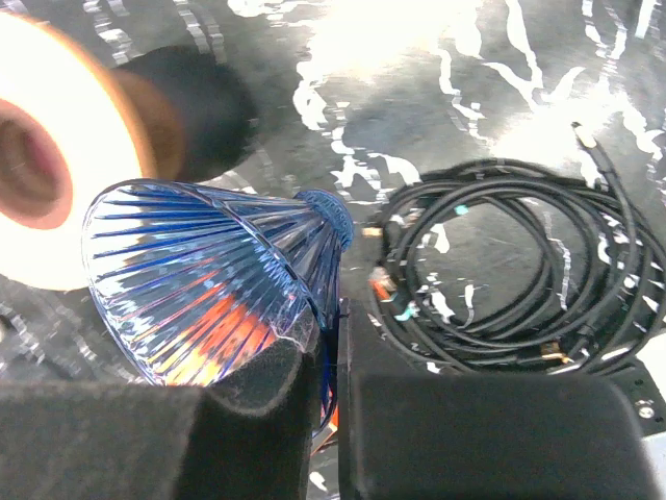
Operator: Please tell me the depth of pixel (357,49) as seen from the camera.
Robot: 28.0 cm
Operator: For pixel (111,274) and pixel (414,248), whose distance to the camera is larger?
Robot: pixel (414,248)
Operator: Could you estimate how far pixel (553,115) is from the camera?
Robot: 26.7 cm
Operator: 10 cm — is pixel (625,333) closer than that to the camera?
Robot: no
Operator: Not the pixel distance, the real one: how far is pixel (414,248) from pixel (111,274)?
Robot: 20.0 cm
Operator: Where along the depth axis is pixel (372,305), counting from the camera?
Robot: 35.1 cm
